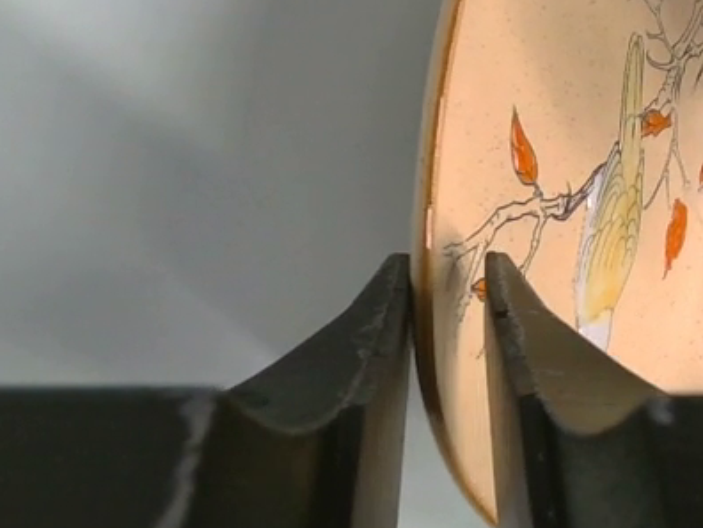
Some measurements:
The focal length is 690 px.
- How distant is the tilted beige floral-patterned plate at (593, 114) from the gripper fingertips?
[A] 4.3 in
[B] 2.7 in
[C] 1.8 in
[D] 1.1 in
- [B] 2.7 in
